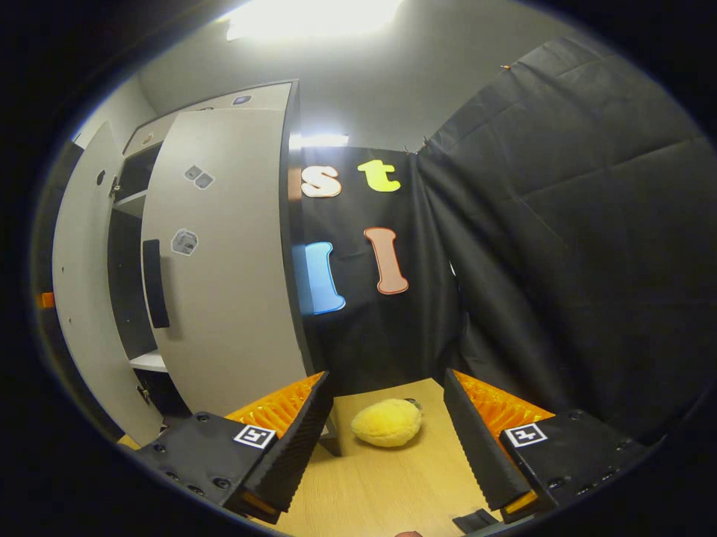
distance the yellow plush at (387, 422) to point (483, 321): 60.8 centimeters.
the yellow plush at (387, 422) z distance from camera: 47.5 centimeters.
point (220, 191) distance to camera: 38.4 centimeters.
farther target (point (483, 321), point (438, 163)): Point (438, 163).
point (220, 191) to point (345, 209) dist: 66.0 centimeters.
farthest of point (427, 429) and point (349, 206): Point (349, 206).
